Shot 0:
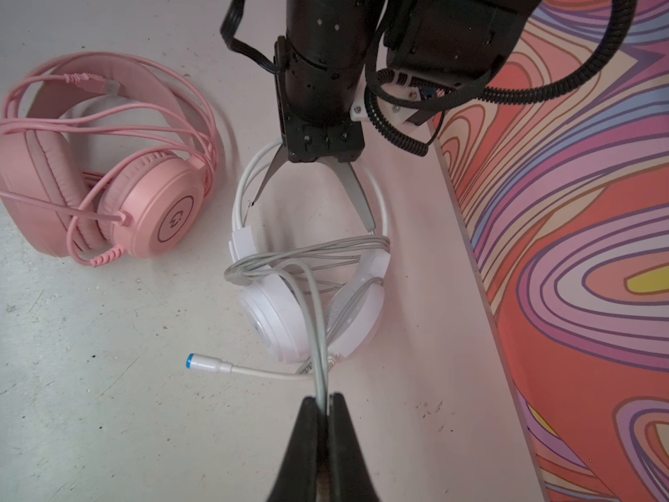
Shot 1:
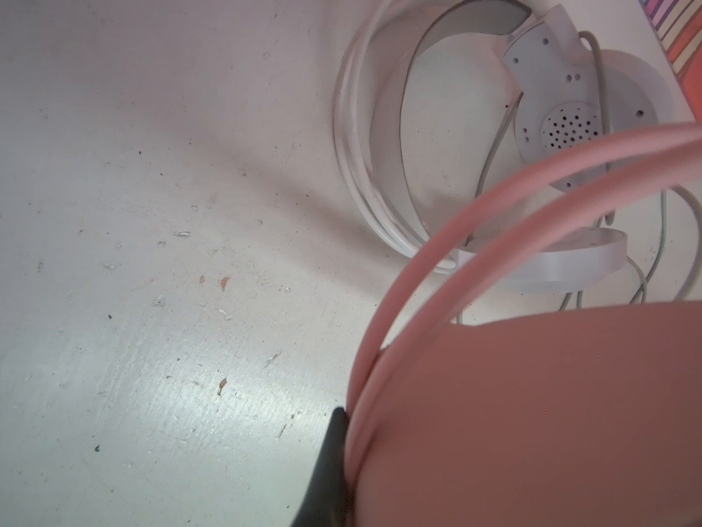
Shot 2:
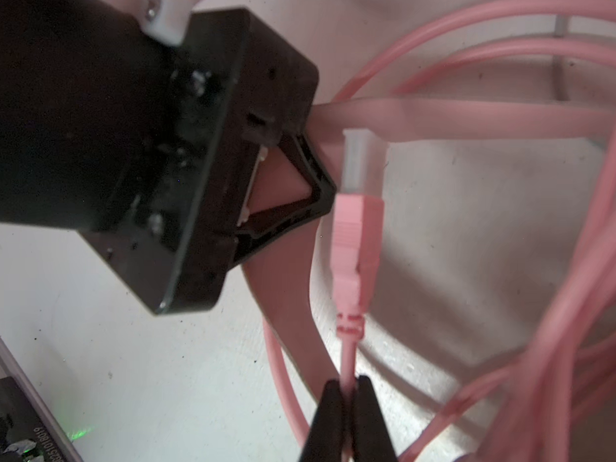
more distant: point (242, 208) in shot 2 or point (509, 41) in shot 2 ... Point (509, 41) in shot 2
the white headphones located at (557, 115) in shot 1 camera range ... 224 mm
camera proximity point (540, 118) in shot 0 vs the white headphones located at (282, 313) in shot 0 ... The white headphones located at (282, 313) in shot 0
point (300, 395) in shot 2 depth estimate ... 194 mm
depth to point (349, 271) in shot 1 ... 217 mm
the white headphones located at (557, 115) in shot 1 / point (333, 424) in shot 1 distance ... 262 mm
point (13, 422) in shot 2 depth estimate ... 349 mm
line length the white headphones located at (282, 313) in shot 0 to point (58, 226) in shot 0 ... 186 mm
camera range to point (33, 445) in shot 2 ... 322 mm
